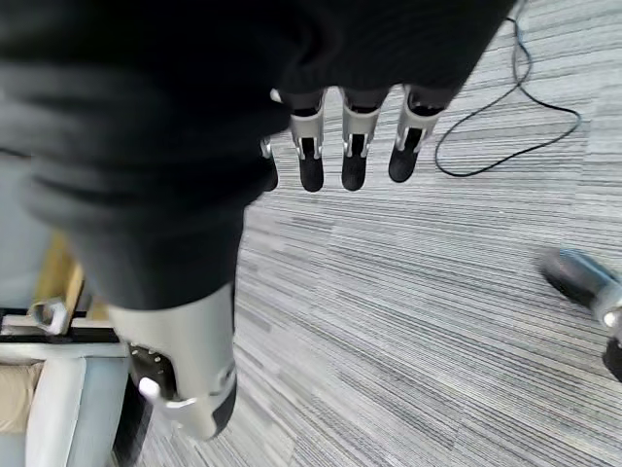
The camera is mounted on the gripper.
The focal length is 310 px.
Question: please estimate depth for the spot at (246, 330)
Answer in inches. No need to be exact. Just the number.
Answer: 42

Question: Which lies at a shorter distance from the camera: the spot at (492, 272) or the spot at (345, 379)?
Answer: spot at (492, 272)

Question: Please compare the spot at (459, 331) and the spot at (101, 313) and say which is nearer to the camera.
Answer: spot at (459, 331)

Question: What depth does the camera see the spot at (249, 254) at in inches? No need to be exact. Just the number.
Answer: 45

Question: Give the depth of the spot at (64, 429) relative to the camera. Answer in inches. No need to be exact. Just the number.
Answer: 45

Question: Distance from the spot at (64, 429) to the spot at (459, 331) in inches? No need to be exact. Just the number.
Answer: 56

